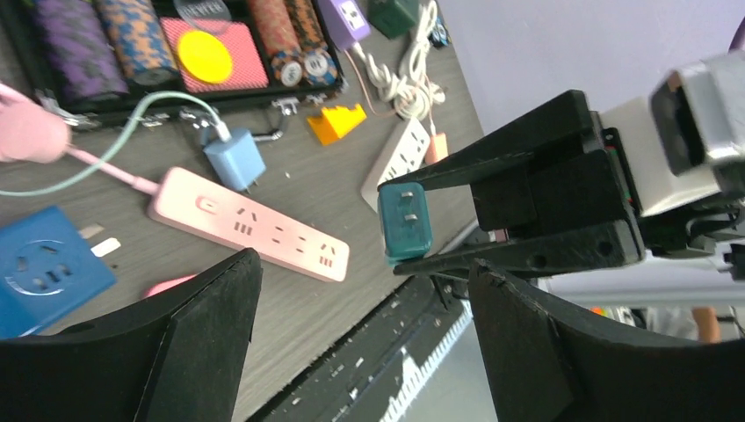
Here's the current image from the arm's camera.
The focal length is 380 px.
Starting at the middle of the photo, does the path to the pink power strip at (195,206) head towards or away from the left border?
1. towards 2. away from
1
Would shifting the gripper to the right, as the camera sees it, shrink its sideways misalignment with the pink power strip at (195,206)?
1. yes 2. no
2
